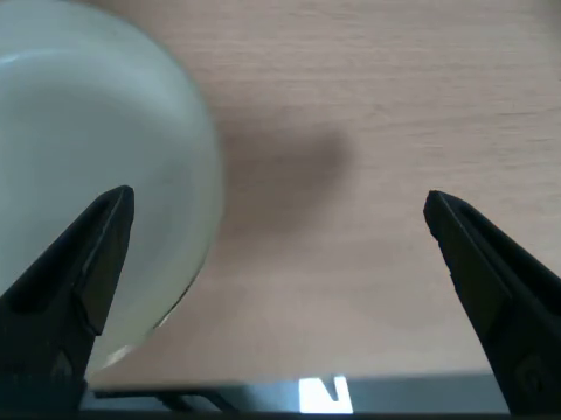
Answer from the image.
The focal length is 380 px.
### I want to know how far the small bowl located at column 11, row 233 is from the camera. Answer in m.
0.162 m.

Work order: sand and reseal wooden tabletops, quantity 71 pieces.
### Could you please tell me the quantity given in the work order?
71 pieces

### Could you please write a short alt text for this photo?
A blurry close-up of a pale, rounded dish on a wooden surface, seen from a robot gripper.

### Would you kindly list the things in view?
A pale rounded dish, a light wooden surface and two black gripper fingers are in view.

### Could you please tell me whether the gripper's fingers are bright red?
No, they are black.

